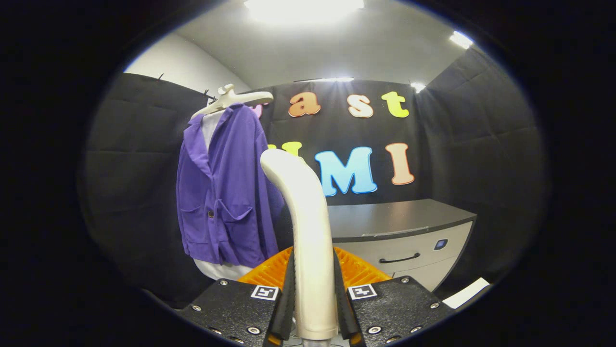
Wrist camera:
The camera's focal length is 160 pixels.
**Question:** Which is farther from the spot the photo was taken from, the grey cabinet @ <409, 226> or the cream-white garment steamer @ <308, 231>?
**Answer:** the grey cabinet

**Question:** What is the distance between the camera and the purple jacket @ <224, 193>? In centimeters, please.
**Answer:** around 39.1 centimeters

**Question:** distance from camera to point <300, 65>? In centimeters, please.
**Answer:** around 200.4 centimeters

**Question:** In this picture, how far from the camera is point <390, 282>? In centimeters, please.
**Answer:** around 6.2 centimeters

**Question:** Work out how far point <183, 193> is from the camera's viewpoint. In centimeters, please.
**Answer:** around 41.9 centimeters

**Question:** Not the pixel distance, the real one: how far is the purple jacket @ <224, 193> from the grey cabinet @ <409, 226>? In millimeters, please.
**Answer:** around 500 millimeters

